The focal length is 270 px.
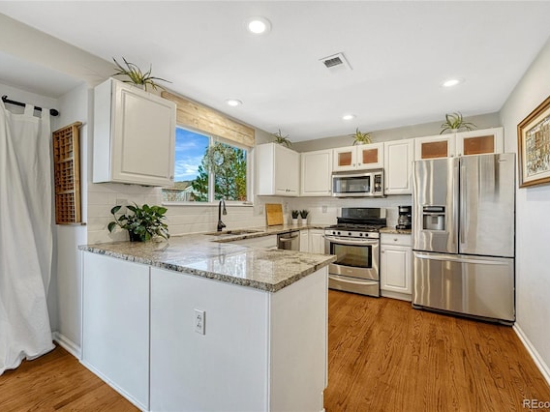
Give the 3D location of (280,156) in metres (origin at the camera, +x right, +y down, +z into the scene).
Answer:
(0.08, -0.77, 4.12)

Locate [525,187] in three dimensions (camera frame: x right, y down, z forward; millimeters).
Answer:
(2195, -166, 2327)

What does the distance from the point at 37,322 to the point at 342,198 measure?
4022 mm

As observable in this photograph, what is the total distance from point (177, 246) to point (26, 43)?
171cm

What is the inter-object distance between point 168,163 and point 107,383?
1700 mm

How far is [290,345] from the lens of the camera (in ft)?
4.02

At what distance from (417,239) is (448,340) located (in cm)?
114

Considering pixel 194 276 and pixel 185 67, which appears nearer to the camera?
pixel 194 276

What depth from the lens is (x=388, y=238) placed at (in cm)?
354

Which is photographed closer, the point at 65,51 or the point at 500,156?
the point at 65,51

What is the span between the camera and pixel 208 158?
10.5 ft

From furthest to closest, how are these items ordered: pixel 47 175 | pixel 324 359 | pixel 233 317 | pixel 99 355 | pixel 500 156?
pixel 500 156 > pixel 47 175 > pixel 99 355 > pixel 324 359 > pixel 233 317

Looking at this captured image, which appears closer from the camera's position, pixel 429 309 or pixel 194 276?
pixel 194 276

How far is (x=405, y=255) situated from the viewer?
343 centimetres

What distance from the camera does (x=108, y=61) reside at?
222 cm

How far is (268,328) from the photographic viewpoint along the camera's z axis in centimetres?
110

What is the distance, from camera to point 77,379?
6.14ft

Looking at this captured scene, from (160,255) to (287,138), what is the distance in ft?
11.6

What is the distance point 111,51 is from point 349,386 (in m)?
3.04

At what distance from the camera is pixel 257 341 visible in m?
1.13

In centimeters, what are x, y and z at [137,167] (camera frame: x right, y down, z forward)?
(-111, -31, 216)

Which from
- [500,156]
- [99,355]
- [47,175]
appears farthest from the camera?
[500,156]

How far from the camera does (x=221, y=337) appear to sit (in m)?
1.24
